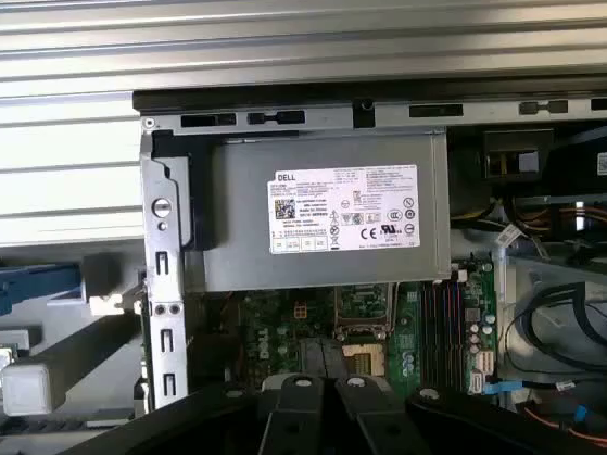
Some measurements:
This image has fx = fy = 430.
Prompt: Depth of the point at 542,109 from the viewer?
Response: About 0.217m.

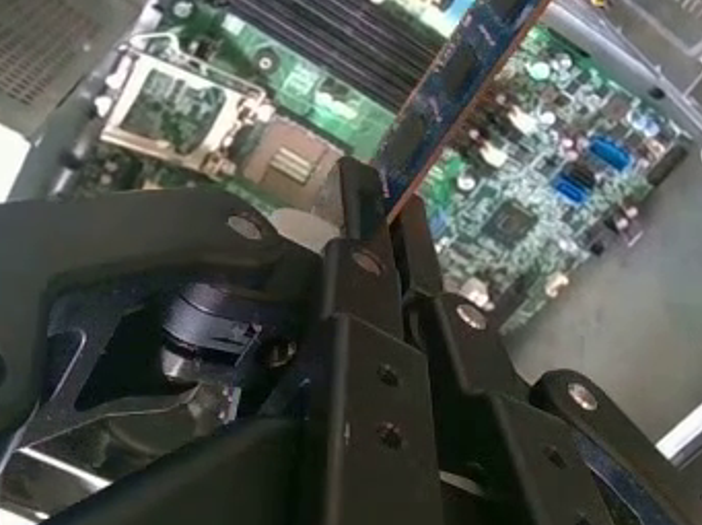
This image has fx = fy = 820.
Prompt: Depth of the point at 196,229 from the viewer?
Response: About 0.109m.

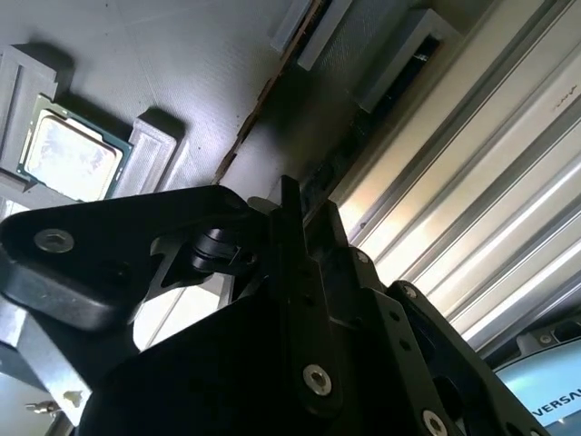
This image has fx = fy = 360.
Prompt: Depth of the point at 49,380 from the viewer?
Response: About 0.064m.

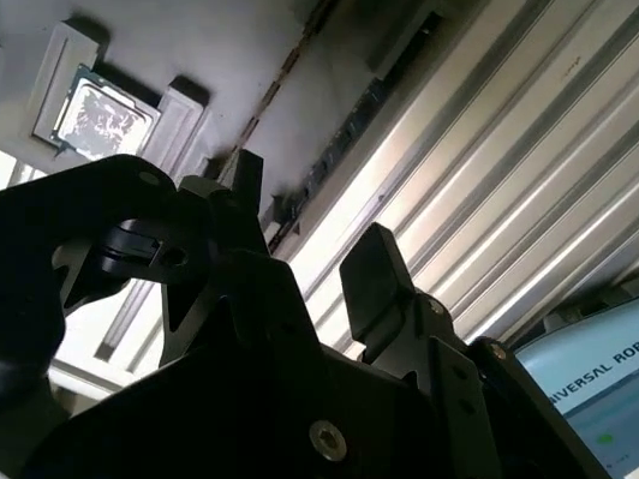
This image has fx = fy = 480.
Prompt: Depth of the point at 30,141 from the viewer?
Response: About 0.200m.

